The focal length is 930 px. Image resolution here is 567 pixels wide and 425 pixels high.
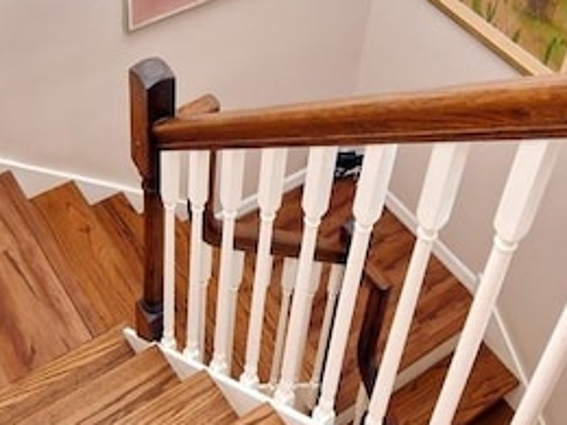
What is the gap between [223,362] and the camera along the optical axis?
2.19 meters

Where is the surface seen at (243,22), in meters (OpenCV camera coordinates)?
(-0.17, -0.78, 3.78)

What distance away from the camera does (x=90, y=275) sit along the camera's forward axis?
3.33 metres

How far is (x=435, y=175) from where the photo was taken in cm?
119

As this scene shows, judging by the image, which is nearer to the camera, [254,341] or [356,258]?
[356,258]

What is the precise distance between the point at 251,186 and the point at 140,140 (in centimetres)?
257

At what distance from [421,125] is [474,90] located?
0.36 ft

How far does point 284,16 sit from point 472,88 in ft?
9.58

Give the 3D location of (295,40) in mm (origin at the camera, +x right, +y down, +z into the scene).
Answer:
(52, -759, 4063)

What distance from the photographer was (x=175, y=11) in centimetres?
344

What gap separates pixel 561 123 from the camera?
0.95 meters

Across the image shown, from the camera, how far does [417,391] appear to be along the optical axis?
14.3ft

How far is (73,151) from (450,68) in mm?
1610

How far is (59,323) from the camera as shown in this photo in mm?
2999

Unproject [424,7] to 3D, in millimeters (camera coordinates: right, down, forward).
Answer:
(595, -872, 3944)

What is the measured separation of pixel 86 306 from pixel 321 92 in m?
1.81

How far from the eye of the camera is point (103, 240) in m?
3.46

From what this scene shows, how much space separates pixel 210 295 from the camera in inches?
151

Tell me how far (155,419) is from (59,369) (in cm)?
60
